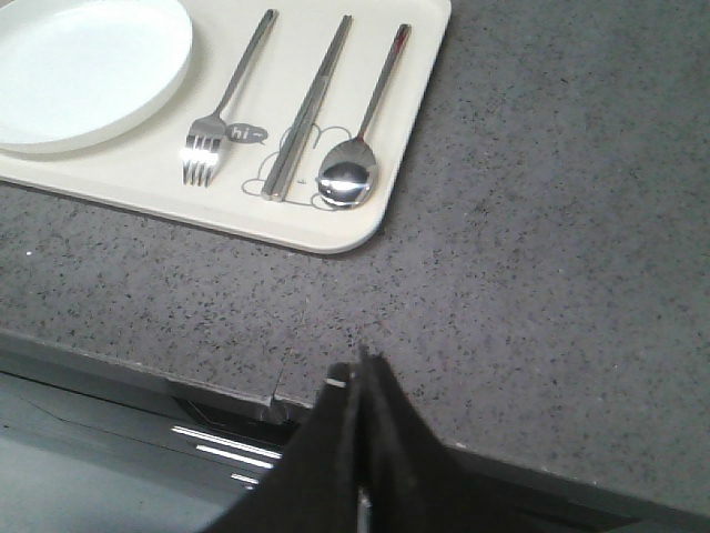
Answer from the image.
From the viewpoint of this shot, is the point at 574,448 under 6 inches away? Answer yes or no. No
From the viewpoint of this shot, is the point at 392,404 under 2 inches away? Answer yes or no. No
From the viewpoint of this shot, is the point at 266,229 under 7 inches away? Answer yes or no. No
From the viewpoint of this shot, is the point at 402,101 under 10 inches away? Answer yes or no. No
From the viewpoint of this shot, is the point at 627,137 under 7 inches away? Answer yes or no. No
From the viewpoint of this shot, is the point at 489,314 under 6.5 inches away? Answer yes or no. No
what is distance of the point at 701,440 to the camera About 10.3 inches
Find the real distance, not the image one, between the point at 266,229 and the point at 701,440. About 10.0 inches
